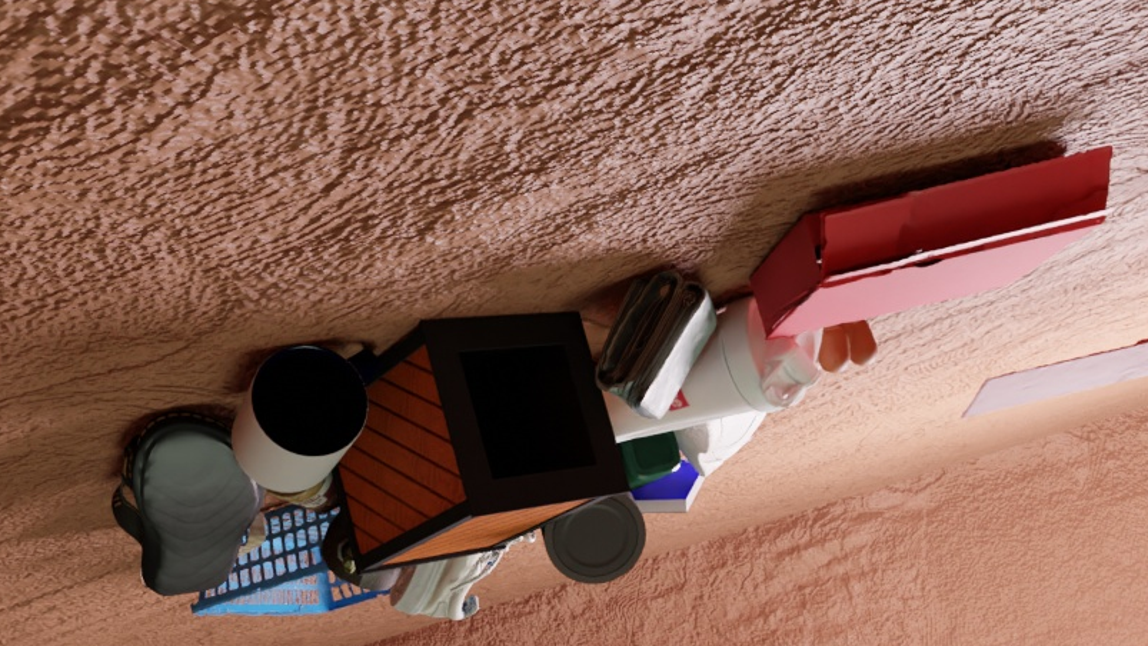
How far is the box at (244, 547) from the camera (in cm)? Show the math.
Opposite edges: (152, 590), (268, 522)
Physical span across the line of sight ≈ 12.7 cm
Apparent span = sqrt((268 - 152)^2 + (590 - 522)^2) = 134 px
Focal length ≈ 1310 px
Distance = focal length * physical span / apparent span = 1310 * 12.7 / 134 = 124.2 cm
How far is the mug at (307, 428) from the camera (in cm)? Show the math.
Opposite edges: (295, 345), (295, 495)
Physical span across the line of sight ≈ 10.4 cm
Apparent span = 495 - 345 = 150 px
Distance = focal length * physical span / apparent span = 1310 * 10.4 / 150 = 90.8 cm
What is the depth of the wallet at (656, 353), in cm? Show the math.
Opposite edges: (695, 281), (626, 405)
Physical span across the line of sight ≈ 10.5 cm
Apparent span = sqrt((695 - 626)^2 + (405 - 281)^2) = 142 px
Distance = focal length * physical span / apparent span = 1310 * 10.5 / 142 = 96.9 cm
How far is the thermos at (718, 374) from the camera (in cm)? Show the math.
Opposite edges: (604, 394), (817, 352)
Physical span across the line of sight ≈ 18.0 cm
Apparent span = sqrt((817 - 604)^2 + (394 - 352)^2) = 217 px
Distance = focal length * physical span / apparent span = 1310 * 18.0 / 217 = 108.7 cm
